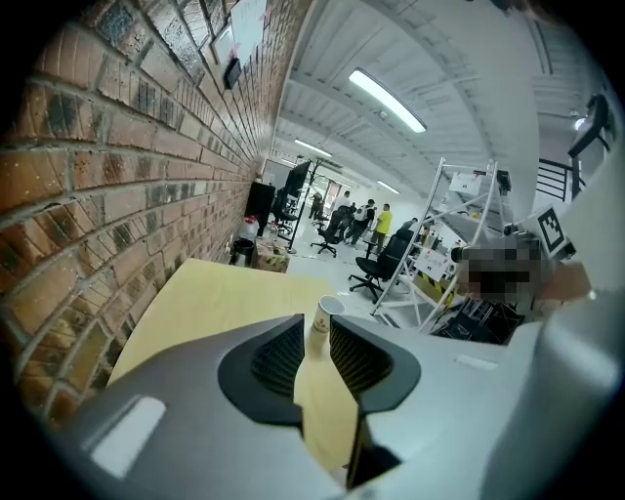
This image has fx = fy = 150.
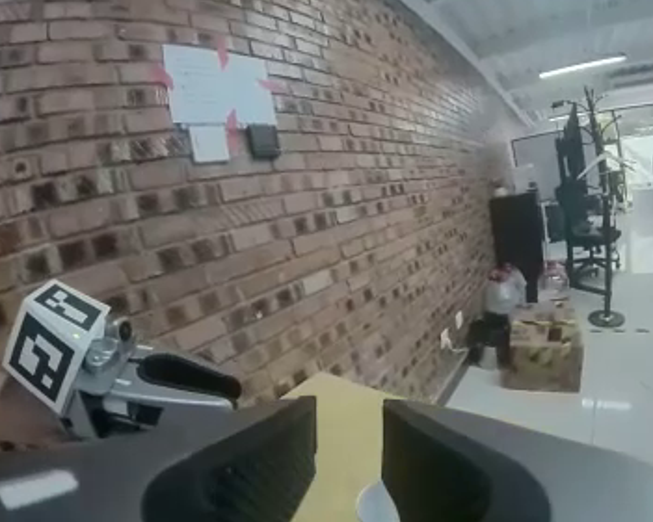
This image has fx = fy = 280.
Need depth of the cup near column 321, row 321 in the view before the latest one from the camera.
Approximately 0.37 m.

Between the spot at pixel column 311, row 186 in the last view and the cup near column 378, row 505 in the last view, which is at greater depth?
The spot at pixel column 311, row 186 in the last view sits farther back.

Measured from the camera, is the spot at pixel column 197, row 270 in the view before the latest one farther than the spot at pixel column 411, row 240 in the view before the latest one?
No

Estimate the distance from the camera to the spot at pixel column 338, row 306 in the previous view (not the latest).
It's about 0.39 m away.

